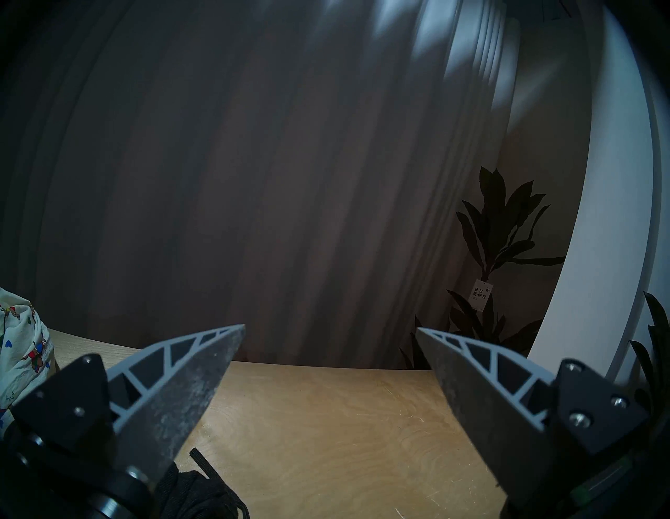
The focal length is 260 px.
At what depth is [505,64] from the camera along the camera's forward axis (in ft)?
4.127

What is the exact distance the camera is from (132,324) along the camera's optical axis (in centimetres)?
80.1

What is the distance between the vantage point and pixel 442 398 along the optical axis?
0.584 metres

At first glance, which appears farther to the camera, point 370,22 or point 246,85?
point 370,22

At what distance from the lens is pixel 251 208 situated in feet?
2.967

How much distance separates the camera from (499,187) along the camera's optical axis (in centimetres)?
100.3

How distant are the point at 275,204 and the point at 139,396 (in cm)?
91.6

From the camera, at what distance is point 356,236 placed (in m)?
1.068

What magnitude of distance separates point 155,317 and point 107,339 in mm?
187

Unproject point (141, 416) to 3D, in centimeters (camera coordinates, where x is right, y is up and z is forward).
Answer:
(-4.7, -3.9, 5.4)

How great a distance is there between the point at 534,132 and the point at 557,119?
15.5 cm

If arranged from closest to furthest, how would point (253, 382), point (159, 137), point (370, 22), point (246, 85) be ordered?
point (253, 382) < point (159, 137) < point (246, 85) < point (370, 22)

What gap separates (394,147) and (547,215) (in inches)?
33.95

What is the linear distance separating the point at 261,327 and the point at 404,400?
0.648m

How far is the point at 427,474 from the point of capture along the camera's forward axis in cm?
32.7

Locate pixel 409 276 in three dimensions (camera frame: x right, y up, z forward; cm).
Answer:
(37.8, -8.8, 122.3)

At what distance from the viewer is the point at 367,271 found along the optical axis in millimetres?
1125

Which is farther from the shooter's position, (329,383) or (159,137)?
(159,137)

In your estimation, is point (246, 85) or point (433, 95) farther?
point (433, 95)

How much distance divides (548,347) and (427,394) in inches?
13.61

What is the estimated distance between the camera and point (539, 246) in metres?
1.140

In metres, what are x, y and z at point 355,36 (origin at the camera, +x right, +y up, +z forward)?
(0.097, 0.896, 0.906)

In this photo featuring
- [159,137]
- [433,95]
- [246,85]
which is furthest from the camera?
[433,95]
